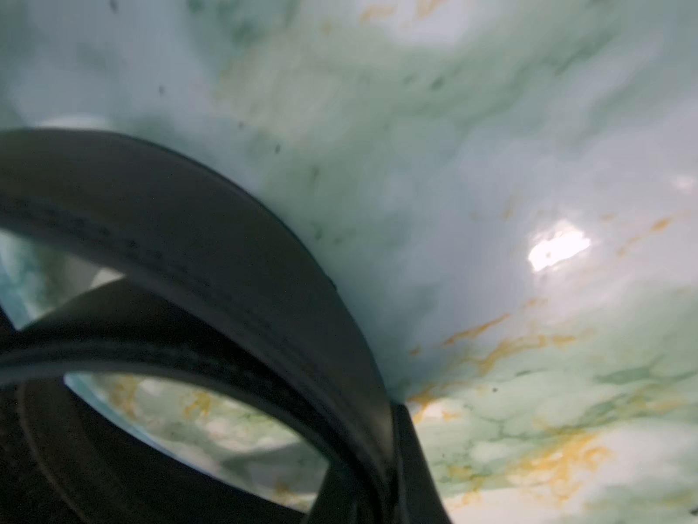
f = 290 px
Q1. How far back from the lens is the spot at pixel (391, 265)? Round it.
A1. The z-distance from the camera to the spot at pixel (391, 265) is 0.07 meters.

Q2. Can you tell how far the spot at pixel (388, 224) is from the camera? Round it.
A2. The distance between the lens and the spot at pixel (388, 224) is 0.07 meters.

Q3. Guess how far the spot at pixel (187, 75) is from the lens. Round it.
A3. Seen from the camera, the spot at pixel (187, 75) lies at a depth of 0.07 meters.

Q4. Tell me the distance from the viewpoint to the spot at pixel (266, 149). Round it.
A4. Looking through the camera, the spot at pixel (266, 149) is about 0.07 meters away.

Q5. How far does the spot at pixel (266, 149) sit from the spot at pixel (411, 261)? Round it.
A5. The straight-line distance between the spot at pixel (411, 261) and the spot at pixel (266, 149) is 0.04 meters.

